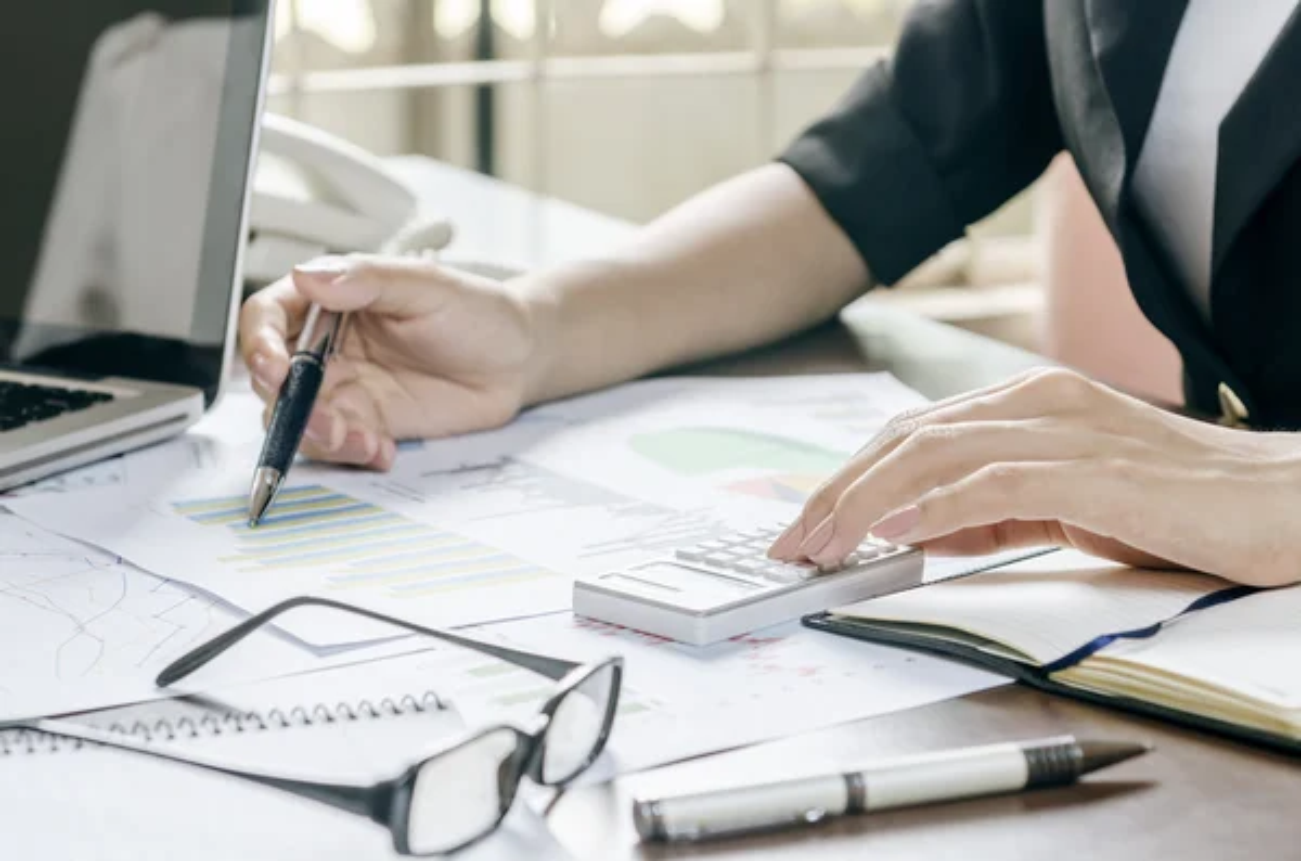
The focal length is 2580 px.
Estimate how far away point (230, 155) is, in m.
1.079
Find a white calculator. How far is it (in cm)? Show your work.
Pixel: (740, 588)
Opposite edges: (575, 606), (922, 567)
Size in pixels = √((922 − 575)² + (606 − 567)²) = 349 px
Physical size ≈ 11.4 cm
Depth = focal length × physical size ÷ size in pixels = 2580 × 11.4 ÷ 349 = 84.3 cm
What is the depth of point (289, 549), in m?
0.922
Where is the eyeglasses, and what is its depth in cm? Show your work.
Pixel: (456, 768)
Opposite edges: (31, 725), (603, 747)
Size in pixels = √((603 − 31)² + (747 − 725)²) = 572 px
Physical size ≈ 15.0 cm
Depth = focal length × physical size ÷ size in pixels = 2580 × 15.0 ÷ 572 = 67.7 cm
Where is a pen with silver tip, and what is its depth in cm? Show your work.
Pixel: (877, 788)
Opposite edges: (634, 823), (1150, 749)
Size in pixels = √((1150 − 634)² + (823 − 749)²) = 521 px
Physical size ≈ 13.9 cm
Depth = focal length × physical size ÷ size in pixels = 2580 × 13.9 ÷ 521 = 68.8 cm
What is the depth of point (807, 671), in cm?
78.8
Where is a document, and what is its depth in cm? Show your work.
Pixel: (725, 684)
Opposite edges: (456, 688), (998, 684)
Size in pixels = √((998 − 456)² + (688 − 684)²) = 542 px
Physical size ≈ 16.3 cm
Depth = focal length × physical size ÷ size in pixels = 2580 × 16.3 ÷ 542 = 77.6 cm
